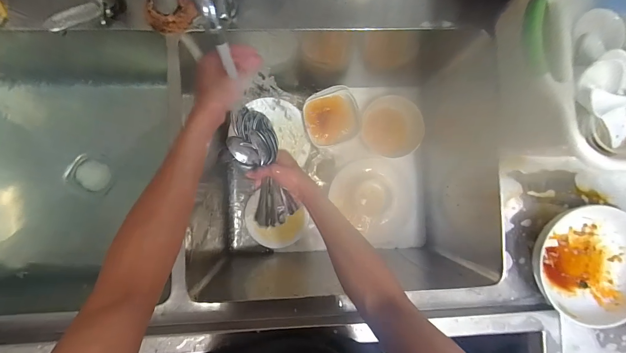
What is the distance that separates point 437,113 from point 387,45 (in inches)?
9.66

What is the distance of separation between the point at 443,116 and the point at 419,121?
0.261 feet

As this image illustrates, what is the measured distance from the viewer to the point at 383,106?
87.2cm

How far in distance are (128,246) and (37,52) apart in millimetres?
573

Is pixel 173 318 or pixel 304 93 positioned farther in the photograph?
pixel 304 93

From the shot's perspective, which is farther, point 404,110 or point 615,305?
point 404,110

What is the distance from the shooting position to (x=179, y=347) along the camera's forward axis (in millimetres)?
499

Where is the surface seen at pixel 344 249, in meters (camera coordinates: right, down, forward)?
(0.050, 0.117, 0.463)

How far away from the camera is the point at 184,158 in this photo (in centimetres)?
37.8

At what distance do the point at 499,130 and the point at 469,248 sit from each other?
29.9 cm

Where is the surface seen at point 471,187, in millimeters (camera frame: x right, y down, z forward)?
(379, 26, 693)

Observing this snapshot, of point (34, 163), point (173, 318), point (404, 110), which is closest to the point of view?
point (173, 318)

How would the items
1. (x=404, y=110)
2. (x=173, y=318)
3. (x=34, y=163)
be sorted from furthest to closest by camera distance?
(x=404, y=110) → (x=34, y=163) → (x=173, y=318)

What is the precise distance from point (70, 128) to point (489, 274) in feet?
3.25

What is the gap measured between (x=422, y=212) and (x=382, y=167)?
0.602 ft

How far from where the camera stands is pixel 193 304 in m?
0.53

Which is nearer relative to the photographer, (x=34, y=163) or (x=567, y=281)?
(x=567, y=281)

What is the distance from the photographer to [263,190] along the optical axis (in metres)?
0.58

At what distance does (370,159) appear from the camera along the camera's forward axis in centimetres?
90.4

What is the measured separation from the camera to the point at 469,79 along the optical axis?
0.71m

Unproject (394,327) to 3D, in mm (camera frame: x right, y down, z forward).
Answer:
(107, 199, 381)

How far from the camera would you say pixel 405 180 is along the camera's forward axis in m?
0.90

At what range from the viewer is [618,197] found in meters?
0.65
